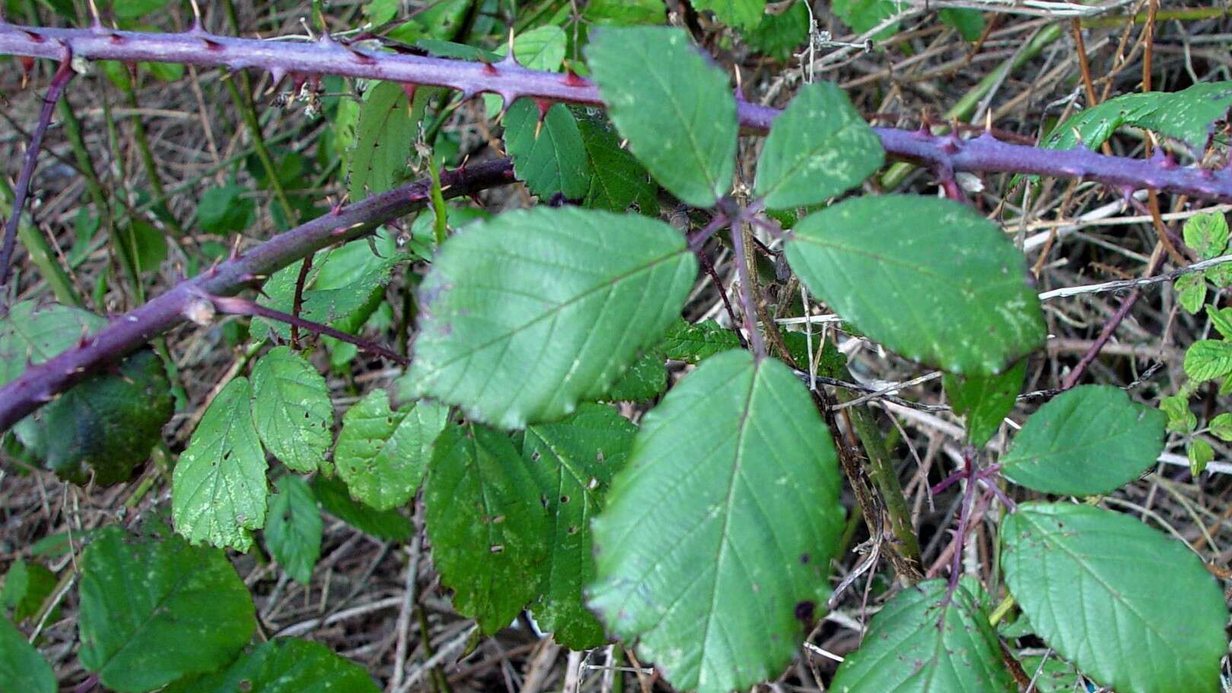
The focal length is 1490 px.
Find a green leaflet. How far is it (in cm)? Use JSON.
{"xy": [721, 528], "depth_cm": 31.4}
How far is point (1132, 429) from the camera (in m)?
0.34
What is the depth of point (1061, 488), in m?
0.34
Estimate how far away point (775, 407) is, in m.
0.32
